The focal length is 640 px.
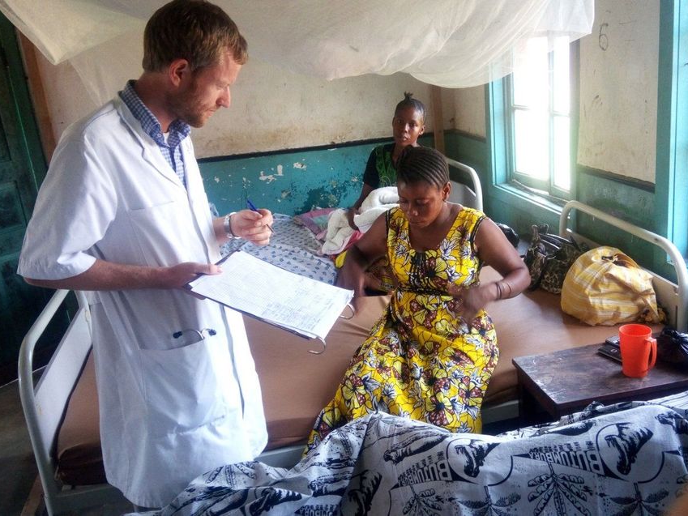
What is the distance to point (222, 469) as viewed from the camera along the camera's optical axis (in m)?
1.59

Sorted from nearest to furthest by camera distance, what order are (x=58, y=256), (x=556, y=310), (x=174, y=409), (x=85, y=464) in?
1. (x=58, y=256)
2. (x=174, y=409)
3. (x=85, y=464)
4. (x=556, y=310)

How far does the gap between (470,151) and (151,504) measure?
11.5ft

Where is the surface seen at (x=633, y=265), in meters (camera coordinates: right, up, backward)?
(1.18, -0.03, -2.58)

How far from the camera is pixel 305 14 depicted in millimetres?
2054

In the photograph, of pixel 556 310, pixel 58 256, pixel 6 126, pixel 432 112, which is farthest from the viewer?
pixel 432 112

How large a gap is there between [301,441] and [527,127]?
2.60 metres

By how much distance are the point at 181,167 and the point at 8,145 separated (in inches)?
111

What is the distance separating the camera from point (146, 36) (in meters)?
1.52

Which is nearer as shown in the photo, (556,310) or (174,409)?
(174,409)

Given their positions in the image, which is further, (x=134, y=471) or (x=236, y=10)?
(x=236, y=10)

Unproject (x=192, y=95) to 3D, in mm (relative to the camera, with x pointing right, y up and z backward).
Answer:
(-364, 390, -1539)

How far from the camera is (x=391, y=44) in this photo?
2.18 metres

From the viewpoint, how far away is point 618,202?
9.28ft

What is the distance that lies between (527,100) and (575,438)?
296cm

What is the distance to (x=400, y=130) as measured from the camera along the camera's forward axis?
3637 mm

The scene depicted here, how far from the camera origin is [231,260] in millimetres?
1657

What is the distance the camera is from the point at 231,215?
181 cm

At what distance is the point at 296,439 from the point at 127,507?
75 cm

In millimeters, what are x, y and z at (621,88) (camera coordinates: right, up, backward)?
(1182, 722, -2690)

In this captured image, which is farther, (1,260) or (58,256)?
(1,260)

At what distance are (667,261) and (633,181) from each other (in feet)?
1.29

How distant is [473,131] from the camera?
4548 mm
